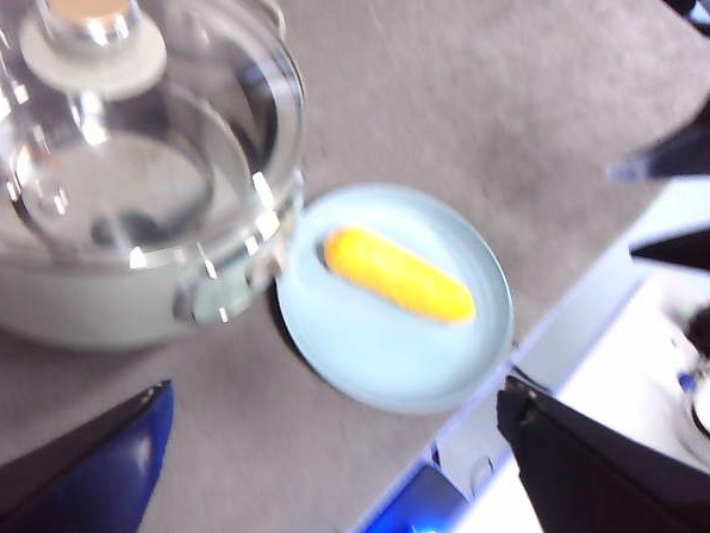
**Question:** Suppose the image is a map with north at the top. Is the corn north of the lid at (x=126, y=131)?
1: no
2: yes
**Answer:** 1

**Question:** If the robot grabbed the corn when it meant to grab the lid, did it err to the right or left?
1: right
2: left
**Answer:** 1

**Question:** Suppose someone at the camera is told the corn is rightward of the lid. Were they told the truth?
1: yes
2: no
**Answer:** 1

